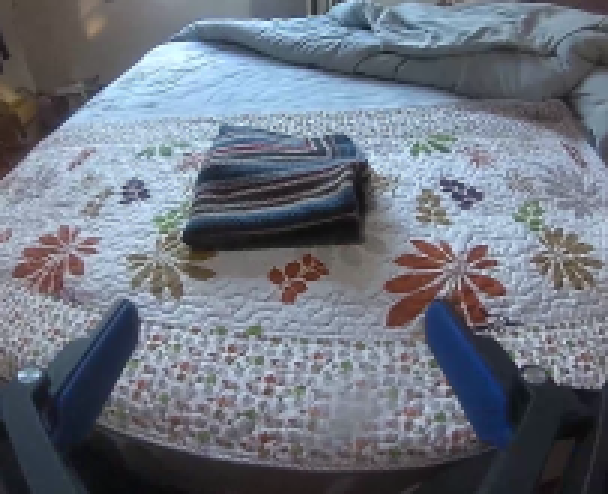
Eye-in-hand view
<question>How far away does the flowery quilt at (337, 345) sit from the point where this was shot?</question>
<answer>15.2 inches</answer>
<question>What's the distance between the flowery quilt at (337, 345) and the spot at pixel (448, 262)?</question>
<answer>7.6 inches</answer>
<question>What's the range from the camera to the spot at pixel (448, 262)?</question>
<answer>17.8 inches</answer>
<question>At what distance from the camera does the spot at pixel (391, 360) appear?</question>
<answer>14.5 inches</answer>
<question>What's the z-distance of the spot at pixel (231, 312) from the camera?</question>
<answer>16.5 inches</answer>
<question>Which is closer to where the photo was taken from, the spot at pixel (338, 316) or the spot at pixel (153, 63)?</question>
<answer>the spot at pixel (338, 316)</answer>
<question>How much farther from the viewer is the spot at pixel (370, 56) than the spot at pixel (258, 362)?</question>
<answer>23.6 inches</answer>
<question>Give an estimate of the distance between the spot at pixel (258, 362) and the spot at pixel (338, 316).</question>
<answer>4.2 inches</answer>
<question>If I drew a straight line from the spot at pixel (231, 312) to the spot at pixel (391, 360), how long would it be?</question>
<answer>7.8 inches</answer>
